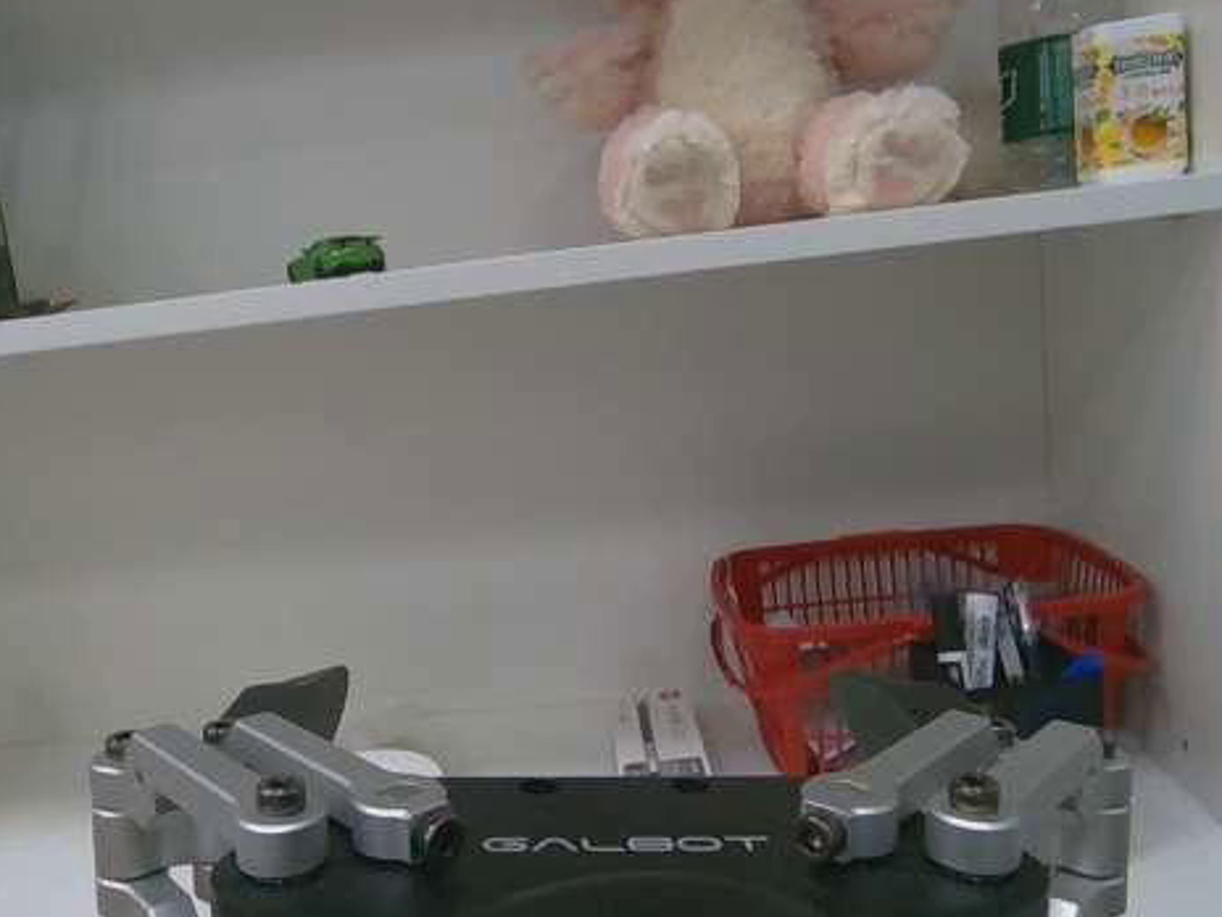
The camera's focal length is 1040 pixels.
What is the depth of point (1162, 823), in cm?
56.3
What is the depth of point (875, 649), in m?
0.587
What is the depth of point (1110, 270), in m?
0.624
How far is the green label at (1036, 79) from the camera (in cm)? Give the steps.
Physical size ≈ 5.2 cm
Edges: (1034, 41), (1041, 136)
Apparent size = √((1041 − 1034)² + (136 − 41)²) = 95 px
Depth = focal length × physical size ÷ apparent size = 1040 × 5.2 ÷ 95 = 56.9 cm
